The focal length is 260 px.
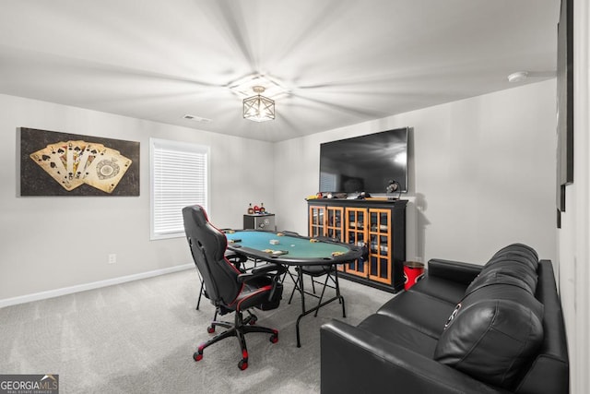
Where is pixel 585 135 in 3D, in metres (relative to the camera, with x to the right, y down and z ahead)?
(0.65, -0.14, 0.60)

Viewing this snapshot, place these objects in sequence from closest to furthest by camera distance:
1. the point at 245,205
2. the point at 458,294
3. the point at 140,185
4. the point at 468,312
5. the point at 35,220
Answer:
the point at 468,312, the point at 458,294, the point at 35,220, the point at 140,185, the point at 245,205

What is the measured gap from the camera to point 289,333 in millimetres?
2590

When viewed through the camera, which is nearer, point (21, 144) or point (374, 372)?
point (374, 372)

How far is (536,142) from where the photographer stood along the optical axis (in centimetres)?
295

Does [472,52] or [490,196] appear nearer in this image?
[472,52]

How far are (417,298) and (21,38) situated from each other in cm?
371

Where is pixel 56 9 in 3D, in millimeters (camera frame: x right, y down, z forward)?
(-1571, -1234, 1743)

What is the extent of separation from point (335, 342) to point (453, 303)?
4.34ft

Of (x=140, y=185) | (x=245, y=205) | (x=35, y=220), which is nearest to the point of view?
(x=35, y=220)

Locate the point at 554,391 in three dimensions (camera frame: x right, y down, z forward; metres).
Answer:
(0.84, 0.63, 0.86)

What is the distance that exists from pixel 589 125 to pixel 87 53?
313 cm

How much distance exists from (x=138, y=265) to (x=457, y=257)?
15.6 feet

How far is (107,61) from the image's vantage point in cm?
241

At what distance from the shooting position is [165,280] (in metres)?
4.19

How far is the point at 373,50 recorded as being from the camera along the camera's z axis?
225 cm

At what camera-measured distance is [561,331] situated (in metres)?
1.04

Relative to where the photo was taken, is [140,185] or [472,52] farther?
[140,185]

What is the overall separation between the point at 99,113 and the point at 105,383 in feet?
11.9

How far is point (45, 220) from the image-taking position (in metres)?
3.53

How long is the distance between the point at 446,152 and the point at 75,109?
5.22m

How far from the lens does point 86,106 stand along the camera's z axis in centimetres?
369

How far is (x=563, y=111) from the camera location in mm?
1058
